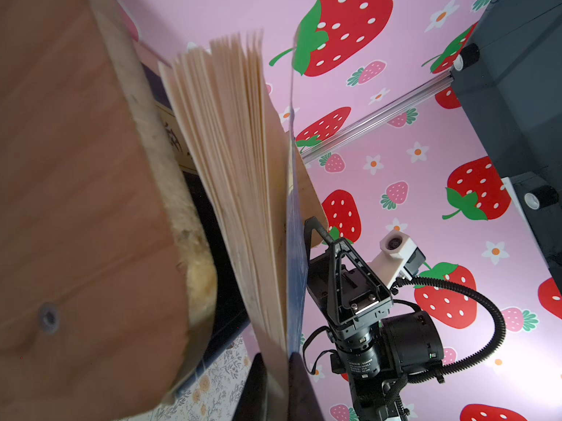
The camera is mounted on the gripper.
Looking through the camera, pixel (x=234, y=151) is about 3.0 inches away.
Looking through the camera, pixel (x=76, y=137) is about 2.9 inches away.
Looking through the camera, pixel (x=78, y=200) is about 2.9 inches away.
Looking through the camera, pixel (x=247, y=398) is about 2.6 inches away.
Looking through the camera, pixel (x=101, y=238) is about 2.8 inches away.
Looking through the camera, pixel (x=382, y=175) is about 32.0 inches away.
